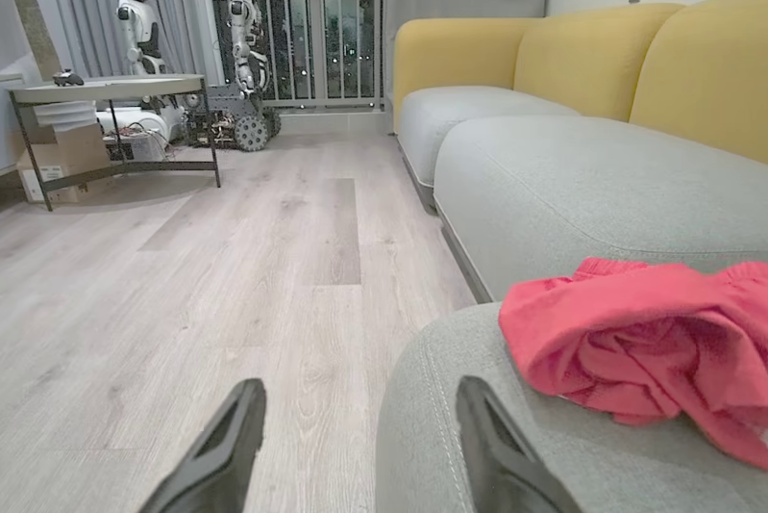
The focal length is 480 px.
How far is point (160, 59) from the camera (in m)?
3.022
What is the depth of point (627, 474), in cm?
27.7
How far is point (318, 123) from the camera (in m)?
3.702
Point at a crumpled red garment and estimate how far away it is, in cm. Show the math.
Pixel: (656, 354)
Opposite edges: (631, 425), (683, 264)
Apparent span = sqrt((683 - 631)^2 + (425 - 264)^2) = 169 px
Real span: about 10.4 cm
Depth = focal length * real span / apparent span = 480 * 10.4 / 169 = 29.5 cm
